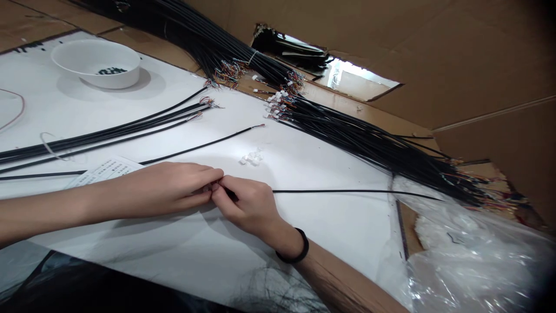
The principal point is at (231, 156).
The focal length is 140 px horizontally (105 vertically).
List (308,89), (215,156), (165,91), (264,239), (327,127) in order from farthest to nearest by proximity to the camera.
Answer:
(308,89) → (327,127) → (165,91) → (215,156) → (264,239)

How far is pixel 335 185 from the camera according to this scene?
0.27m

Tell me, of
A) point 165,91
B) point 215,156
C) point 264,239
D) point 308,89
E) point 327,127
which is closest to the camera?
point 264,239

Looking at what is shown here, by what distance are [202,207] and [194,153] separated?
0.11 meters

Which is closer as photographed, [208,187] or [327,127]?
[208,187]

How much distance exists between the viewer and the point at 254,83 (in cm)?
34.0

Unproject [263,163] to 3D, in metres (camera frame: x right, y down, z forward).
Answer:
(0.058, 0.018, 0.251)

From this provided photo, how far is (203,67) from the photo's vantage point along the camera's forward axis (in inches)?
12.12

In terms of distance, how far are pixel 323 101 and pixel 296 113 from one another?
0.16 m

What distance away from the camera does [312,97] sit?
375 mm

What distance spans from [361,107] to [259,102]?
324mm

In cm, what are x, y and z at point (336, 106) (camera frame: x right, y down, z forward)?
(29.5, -18.2, 38.4)

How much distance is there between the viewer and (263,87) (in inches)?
13.38

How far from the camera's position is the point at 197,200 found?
0.16m

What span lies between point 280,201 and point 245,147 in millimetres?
135

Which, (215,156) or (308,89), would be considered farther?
(308,89)

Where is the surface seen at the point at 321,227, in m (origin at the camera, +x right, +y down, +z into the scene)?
(0.147, 0.155, 0.225)

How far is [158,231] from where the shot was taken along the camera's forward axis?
6.79 inches

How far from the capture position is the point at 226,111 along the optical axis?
28.7 centimetres

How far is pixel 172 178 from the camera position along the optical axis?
0.454 ft

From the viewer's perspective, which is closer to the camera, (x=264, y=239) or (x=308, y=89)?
(x=264, y=239)

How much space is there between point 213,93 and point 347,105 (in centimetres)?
38.1

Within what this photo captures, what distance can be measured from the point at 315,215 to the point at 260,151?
170 mm
